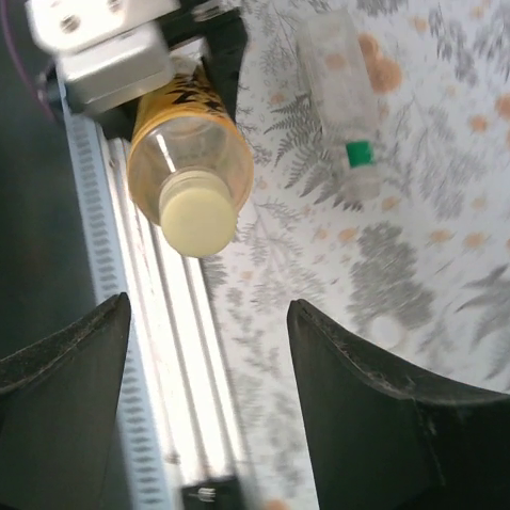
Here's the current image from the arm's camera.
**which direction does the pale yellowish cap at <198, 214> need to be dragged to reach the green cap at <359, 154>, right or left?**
right

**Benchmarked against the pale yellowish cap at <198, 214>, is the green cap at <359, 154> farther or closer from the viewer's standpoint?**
farther

